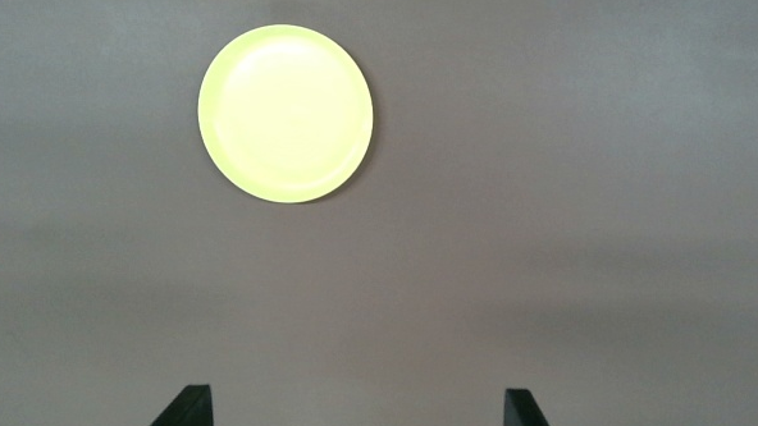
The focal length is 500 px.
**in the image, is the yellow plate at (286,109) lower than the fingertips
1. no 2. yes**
1

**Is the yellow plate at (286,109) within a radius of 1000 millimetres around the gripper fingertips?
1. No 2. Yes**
2

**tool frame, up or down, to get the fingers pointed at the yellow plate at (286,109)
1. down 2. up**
2

